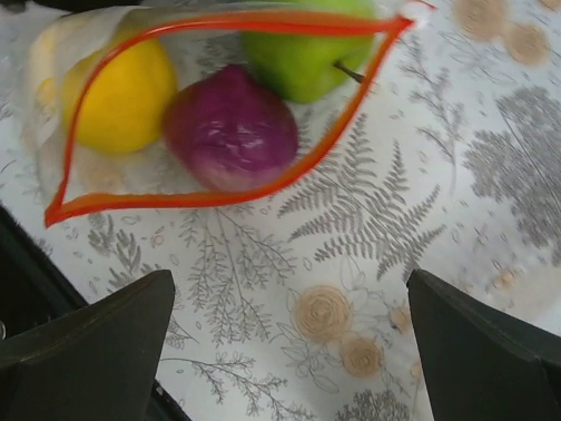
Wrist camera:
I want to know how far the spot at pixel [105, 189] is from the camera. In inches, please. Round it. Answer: Roughly 12 in.
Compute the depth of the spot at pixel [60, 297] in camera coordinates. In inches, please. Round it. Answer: I'd say 12 in.
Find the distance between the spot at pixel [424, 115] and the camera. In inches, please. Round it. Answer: About 12 in from the camera.
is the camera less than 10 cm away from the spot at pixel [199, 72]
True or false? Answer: false
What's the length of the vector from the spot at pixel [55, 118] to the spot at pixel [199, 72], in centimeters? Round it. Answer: Around 11 cm, point to point.
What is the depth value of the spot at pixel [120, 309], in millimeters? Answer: 106 mm from the camera.
